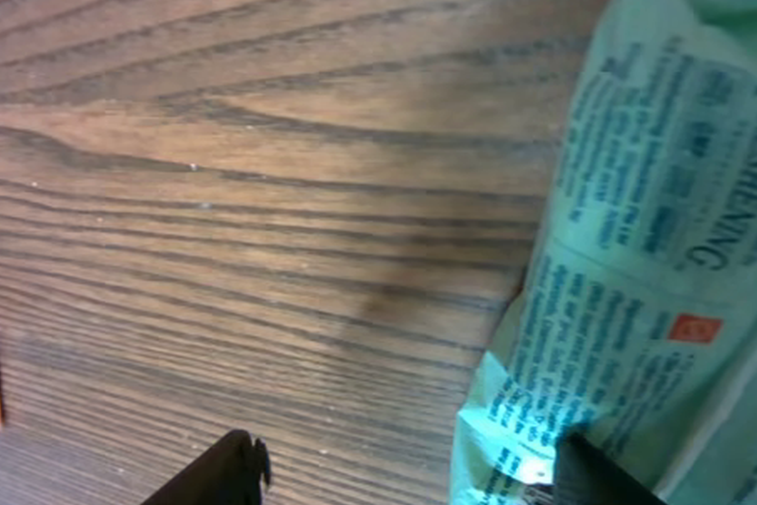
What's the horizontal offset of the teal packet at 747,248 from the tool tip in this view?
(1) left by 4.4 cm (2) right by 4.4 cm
(2)
